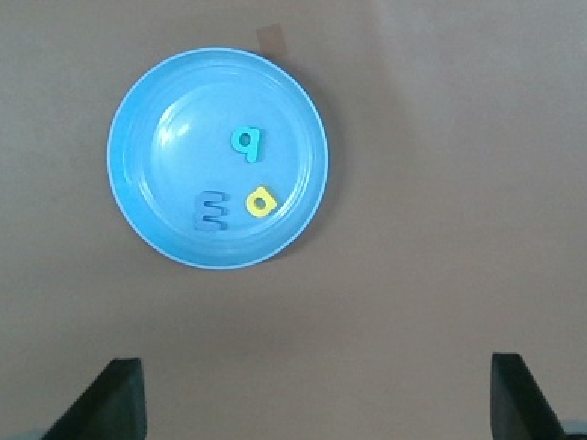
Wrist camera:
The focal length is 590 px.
Input: Where does the blue plate at 159,156 sit laterally compared with the fingertips? [metres]
Output: Left by 0.173 m.
Input: How much reach is still needed along the approach axis to get level with the blue plate at 159,156? [metres]
Output: 0.379 m.
Input: vertical offset, wrist-cam image, gripper line to the blue plate at 159,156
[metres]
Output: Up by 0.019 m.
